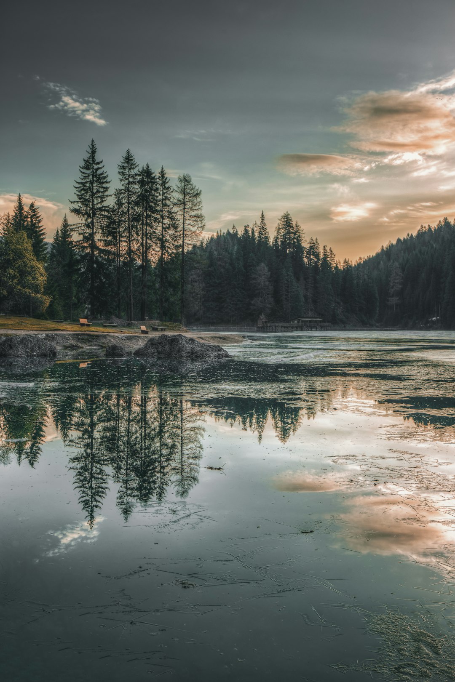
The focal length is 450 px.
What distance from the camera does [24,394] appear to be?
11.1 m

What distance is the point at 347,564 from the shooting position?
11.1 ft

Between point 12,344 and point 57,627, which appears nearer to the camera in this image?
point 57,627

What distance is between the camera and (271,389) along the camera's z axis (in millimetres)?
12242

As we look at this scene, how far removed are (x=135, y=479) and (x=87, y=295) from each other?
4822 centimetres

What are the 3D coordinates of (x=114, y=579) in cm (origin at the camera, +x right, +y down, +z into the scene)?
(-79, 167, 317)

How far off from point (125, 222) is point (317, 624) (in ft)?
169

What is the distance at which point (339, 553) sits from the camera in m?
3.54

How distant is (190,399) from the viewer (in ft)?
34.3

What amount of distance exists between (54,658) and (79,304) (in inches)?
2460

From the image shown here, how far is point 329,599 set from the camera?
117 inches

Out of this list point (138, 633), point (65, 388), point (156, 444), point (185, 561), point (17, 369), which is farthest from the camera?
point (17, 369)

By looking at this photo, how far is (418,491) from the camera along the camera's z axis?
15.9ft

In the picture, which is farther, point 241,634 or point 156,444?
point 156,444

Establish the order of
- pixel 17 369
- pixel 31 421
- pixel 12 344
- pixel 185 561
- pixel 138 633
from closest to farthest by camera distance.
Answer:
pixel 138 633 < pixel 185 561 < pixel 31 421 < pixel 17 369 < pixel 12 344

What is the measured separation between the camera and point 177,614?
110 inches

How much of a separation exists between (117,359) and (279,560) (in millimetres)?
18923

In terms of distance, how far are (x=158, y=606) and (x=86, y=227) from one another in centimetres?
5206

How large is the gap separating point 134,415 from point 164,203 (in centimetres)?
4972

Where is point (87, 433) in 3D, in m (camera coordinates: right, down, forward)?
(-2.26, 1.49, 7.30)

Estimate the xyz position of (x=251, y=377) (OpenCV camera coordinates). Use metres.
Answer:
(0.78, 1.20, 14.87)

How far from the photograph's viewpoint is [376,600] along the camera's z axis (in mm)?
2959

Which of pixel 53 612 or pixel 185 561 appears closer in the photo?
pixel 53 612
